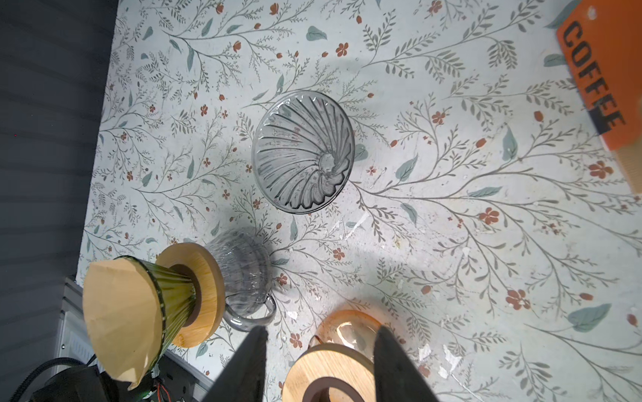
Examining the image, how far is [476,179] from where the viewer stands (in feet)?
0.84

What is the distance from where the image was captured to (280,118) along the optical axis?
10.30 inches

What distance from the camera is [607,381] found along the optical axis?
8.49 inches

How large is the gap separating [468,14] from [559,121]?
0.436ft

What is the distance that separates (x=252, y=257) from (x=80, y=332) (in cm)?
50.6

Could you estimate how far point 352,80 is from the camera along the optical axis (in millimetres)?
307

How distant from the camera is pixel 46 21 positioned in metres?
0.45

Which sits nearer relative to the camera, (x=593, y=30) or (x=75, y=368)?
(x=593, y=30)

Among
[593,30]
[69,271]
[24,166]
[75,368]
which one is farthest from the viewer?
[69,271]

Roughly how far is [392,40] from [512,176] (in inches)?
7.40

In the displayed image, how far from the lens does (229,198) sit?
380 millimetres

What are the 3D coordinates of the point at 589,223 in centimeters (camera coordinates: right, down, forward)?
(23.4, 1.8, 22.1)

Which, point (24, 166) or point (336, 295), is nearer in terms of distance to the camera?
point (336, 295)

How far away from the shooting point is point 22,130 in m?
0.45

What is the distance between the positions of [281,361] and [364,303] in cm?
14.1

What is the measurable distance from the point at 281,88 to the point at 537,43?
0.28 m

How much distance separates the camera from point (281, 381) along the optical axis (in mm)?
341

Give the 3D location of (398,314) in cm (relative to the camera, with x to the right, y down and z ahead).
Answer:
(8.6, 11.8, 28.3)

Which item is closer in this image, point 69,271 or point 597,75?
point 597,75

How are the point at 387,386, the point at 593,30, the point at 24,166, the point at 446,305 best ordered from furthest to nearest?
1. the point at 24,166
2. the point at 446,305
3. the point at 593,30
4. the point at 387,386

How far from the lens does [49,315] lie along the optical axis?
0.55m

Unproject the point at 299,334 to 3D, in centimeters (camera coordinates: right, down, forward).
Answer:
(-2.8, 16.1, 33.1)

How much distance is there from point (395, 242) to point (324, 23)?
272 millimetres
